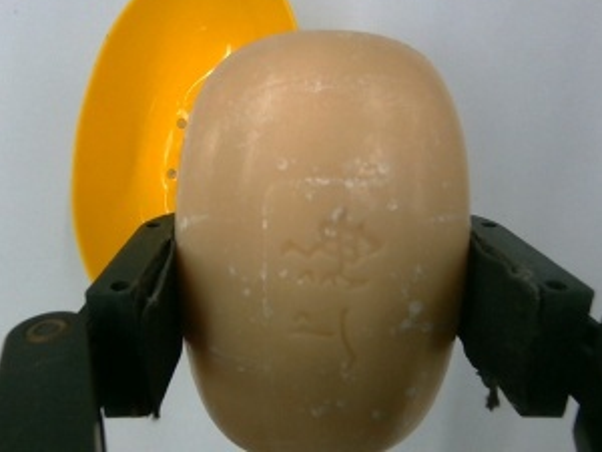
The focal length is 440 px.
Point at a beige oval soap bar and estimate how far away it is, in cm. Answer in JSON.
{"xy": [324, 217], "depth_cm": 7.1}
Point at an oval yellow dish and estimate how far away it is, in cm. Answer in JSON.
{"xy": [199, 13], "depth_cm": 15.6}
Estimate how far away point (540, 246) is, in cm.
18.1
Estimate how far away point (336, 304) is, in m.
0.073
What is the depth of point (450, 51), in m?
0.184
